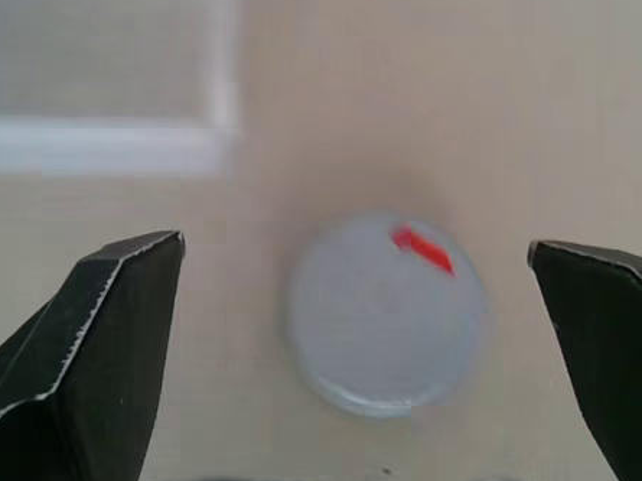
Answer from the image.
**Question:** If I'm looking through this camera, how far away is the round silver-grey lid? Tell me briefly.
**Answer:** Looks like 5.8 in.

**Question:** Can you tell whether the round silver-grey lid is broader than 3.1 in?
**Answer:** Nope.

